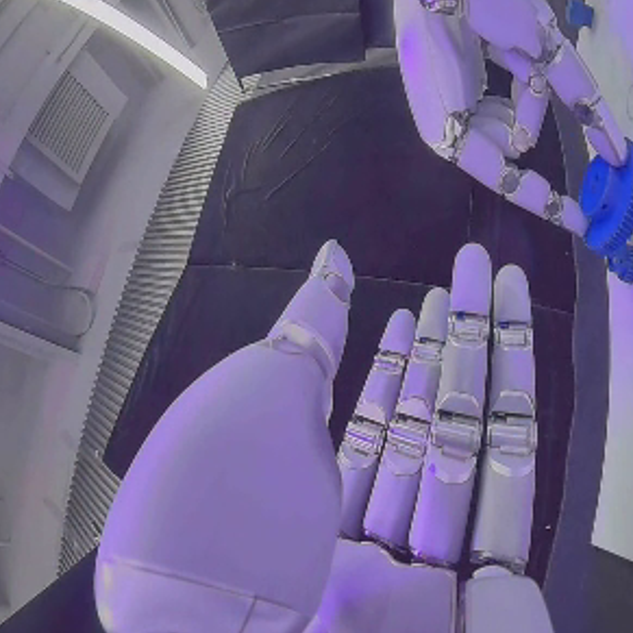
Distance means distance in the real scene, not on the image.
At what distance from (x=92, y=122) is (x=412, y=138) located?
7.050 feet

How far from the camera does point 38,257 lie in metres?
1.430

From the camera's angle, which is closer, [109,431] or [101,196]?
[109,431]

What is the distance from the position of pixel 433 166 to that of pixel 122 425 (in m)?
1.355

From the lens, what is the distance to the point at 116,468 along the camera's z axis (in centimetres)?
94.1

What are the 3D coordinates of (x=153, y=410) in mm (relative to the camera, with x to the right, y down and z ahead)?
(-602, 265, 960)

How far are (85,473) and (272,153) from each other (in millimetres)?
1488

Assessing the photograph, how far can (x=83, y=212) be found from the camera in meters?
1.723

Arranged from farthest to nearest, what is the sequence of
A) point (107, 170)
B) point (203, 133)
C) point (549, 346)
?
point (107, 170)
point (203, 133)
point (549, 346)

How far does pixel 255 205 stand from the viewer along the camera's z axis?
1.096 metres

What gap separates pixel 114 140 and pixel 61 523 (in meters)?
2.165

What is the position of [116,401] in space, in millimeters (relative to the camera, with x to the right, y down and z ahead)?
(-934, 296, 1158)

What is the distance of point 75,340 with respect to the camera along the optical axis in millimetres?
1509

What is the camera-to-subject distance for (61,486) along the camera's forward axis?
45.25 inches

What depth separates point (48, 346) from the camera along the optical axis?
1.351 m

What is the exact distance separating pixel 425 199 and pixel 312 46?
0.752 m

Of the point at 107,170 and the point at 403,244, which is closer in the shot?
the point at 403,244

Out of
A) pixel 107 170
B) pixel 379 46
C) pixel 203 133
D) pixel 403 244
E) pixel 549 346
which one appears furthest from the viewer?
pixel 107 170

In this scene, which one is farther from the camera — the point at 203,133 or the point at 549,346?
the point at 203,133

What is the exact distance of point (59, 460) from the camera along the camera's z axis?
3.985 ft

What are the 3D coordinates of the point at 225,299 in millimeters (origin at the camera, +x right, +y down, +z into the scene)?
(-322, -53, 1017)

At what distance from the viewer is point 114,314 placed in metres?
1.388

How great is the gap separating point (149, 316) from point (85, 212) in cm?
122.3
